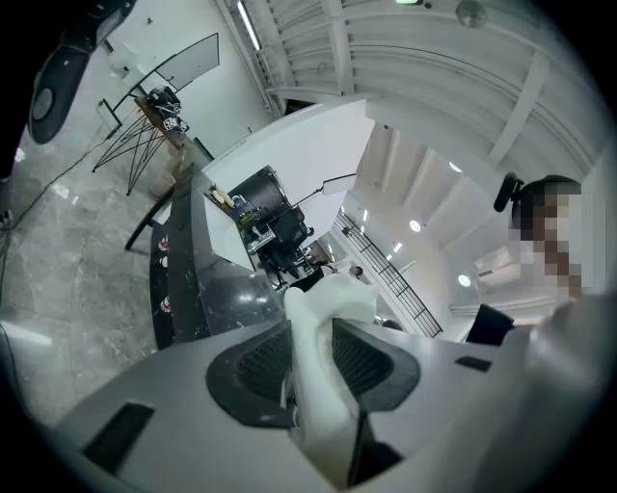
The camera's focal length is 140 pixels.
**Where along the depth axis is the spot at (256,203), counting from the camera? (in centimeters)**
approx. 185.1 centimeters

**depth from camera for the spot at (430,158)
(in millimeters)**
approx. 3684 millimeters

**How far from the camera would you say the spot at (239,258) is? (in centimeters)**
approx. 67.1 centimeters

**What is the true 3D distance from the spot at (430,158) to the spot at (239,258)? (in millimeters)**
approx. 6228 millimeters

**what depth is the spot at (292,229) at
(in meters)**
approx. 2.506 meters

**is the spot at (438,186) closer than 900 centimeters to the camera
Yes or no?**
yes

